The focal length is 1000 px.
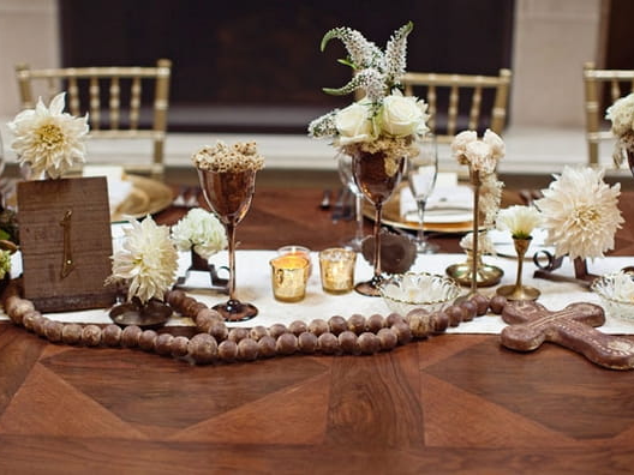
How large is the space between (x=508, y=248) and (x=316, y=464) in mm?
906

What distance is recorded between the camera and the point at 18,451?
1.18 meters

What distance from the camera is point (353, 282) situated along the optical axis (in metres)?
1.71

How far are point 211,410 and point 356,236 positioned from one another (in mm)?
815

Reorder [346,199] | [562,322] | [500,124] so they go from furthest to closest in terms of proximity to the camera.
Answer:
[500,124]
[346,199]
[562,322]

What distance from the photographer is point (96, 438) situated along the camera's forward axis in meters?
1.21

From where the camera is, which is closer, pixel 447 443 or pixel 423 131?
pixel 447 443

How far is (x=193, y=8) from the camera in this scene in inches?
191

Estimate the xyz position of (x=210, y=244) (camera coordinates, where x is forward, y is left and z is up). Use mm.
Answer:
(1690, 180, -11)

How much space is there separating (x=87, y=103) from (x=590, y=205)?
378 centimetres

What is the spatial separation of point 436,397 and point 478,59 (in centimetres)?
356

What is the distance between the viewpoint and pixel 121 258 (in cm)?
151

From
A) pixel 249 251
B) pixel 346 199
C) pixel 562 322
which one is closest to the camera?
pixel 562 322

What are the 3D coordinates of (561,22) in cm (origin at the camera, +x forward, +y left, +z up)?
(450, -110, 97)

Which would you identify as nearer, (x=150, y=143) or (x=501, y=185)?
(x=501, y=185)

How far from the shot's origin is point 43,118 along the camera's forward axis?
5.13ft

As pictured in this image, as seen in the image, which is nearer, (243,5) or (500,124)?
(500,124)

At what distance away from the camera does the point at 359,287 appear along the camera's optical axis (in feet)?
5.64

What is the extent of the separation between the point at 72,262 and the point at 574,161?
3077mm

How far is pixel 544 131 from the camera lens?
463 cm

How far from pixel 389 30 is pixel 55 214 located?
134 inches

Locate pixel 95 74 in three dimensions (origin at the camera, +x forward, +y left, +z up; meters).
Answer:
(2.93, 0.65, 0.48)

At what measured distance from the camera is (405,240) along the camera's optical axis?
68.3 inches
